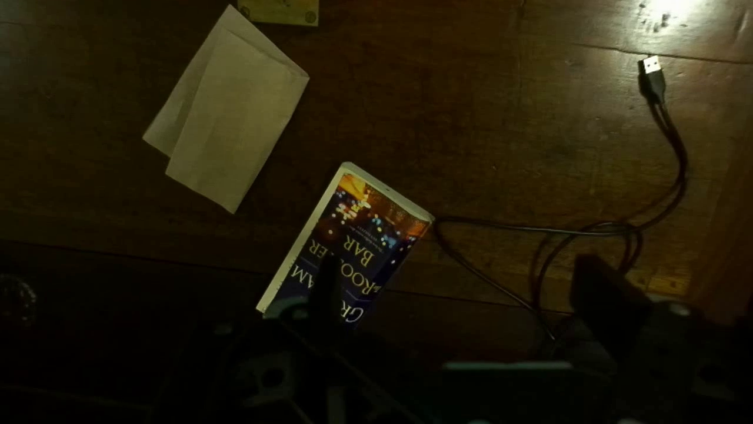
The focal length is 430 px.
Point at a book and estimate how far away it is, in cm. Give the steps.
Position in the image: (353, 241)
Opposite edges: (299, 233), (385, 284)
Apparent size = √((385 − 299)² + (284 − 233)²) = 100 px
True size ≈ 10.2 cm
Distance = focal length × true size / apparent size = 430 × 10.2 / 100 = 43.9 cm
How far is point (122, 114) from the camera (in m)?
0.46
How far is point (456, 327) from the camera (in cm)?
47.8
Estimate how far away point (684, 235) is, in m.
0.41
